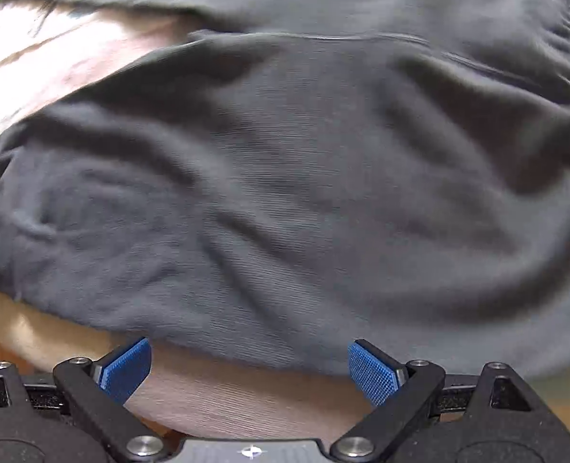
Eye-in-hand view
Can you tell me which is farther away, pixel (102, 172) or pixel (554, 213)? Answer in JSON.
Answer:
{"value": "pixel (102, 172)"}
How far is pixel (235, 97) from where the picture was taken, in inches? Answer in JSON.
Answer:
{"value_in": 8.7}
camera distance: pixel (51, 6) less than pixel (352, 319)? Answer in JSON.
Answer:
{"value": false}
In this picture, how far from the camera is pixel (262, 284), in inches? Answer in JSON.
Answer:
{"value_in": 7.7}
